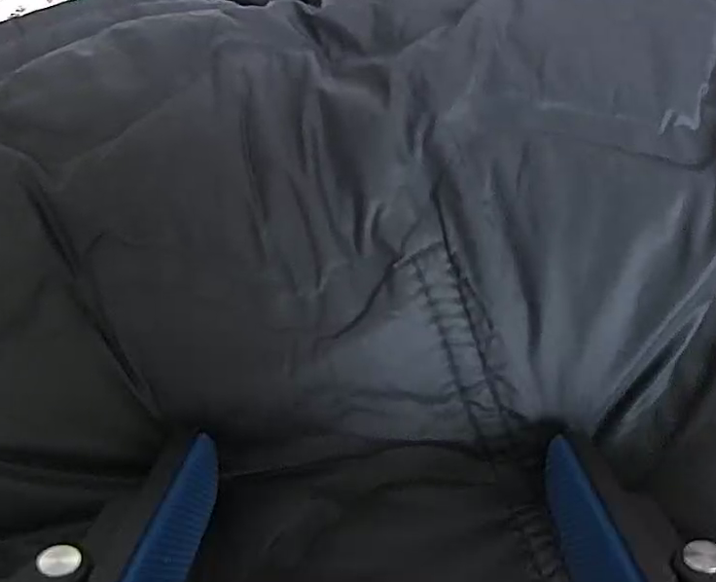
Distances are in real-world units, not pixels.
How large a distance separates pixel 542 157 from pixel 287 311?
6.0 cm

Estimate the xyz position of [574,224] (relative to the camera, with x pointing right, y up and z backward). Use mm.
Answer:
(42, 13, -112)

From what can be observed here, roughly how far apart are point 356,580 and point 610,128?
4.13 inches

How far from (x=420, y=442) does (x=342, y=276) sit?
0.04m

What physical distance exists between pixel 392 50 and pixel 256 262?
0.06 metres

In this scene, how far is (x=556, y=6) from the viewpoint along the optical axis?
0.13 meters

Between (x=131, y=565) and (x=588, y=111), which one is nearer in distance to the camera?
(x=131, y=565)

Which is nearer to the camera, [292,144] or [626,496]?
[626,496]

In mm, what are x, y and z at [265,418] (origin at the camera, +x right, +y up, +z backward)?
(-18, -24, -113)

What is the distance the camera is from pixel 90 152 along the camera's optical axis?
0.408ft

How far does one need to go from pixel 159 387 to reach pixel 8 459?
0.129ft

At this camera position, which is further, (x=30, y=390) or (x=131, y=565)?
(x=30, y=390)

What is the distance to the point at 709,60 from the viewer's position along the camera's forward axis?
4.84 inches

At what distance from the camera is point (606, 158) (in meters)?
0.12

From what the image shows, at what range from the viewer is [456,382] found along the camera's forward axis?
0.11m

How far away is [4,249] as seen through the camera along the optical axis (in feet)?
0.38

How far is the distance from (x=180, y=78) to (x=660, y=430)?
0.432 feet

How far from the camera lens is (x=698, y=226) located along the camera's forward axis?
10.9 centimetres

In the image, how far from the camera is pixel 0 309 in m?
0.12

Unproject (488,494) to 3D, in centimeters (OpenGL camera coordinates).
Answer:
(2.5, -3.9, -10.9)

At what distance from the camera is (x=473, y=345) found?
110 mm
